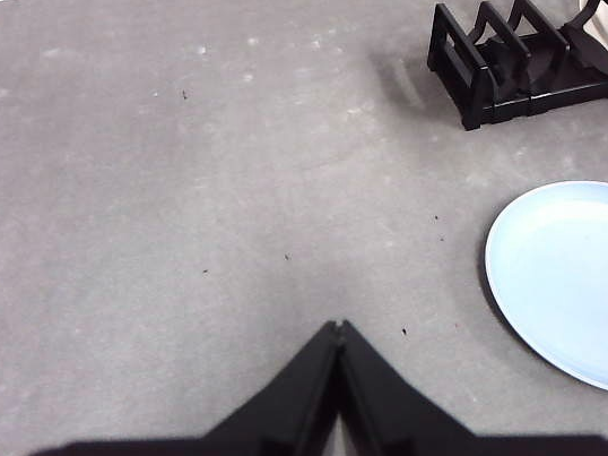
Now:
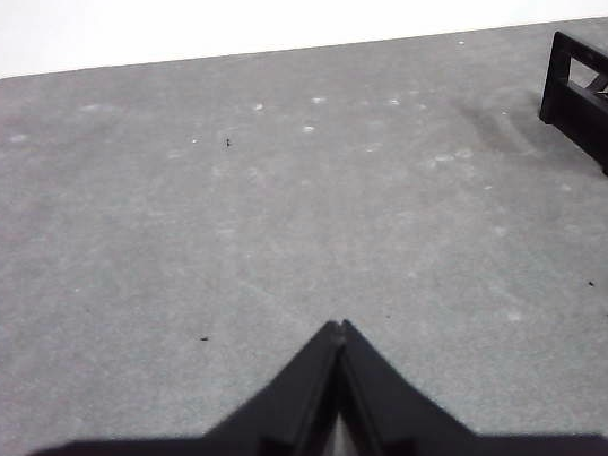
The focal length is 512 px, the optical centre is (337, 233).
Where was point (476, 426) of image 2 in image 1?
[362, 311]
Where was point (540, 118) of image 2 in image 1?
[427, 65]
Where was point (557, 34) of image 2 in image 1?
[437, 7]
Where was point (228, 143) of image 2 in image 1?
[185, 95]
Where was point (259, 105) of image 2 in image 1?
[202, 48]
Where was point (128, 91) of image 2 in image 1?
[79, 29]
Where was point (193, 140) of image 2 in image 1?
[155, 93]
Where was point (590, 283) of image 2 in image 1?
[436, 217]
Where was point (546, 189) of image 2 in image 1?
[421, 140]
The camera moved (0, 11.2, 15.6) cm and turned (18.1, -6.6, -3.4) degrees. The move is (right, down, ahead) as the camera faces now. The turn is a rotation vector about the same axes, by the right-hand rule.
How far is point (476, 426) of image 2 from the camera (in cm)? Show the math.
Same point in image 1: (362, 311)
Lens distortion: small
With the camera's turn undone = (362, 311) rotated by (-18.1, 6.6, 3.4) degrees = (418, 497)
Disparity in y = 497 - 426 = 71 px
Pixels from centre = 497 - 233 = 264 px
Depth = (focal length × move down - pixels from centre × move ahead) / disparity = (512 × 11.2 - 264 × 15.6) / 71 = (5734.4 - 4118.4) / 71 = 1616 / 71 = 22.8 cm
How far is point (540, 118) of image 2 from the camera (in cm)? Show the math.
Same point in image 1: (427, 65)
Lens distortion: small
With the camera's turn undone = (427, 65) rotated by (-18.1, 6.6, 3.4) degrees = (489, 237)
Disparity in y = 237 - 118 = 119 px
Pixels from centre = 237 - 233 = 4 px
Depth = (focal length × move down - pixels from centre × move ahead) / disparity = (512 × 11.2 - 4 × 15.6) / 119 = (5734.4 - 62.4) / 119 = 5672 / 119 = 47.7 cm
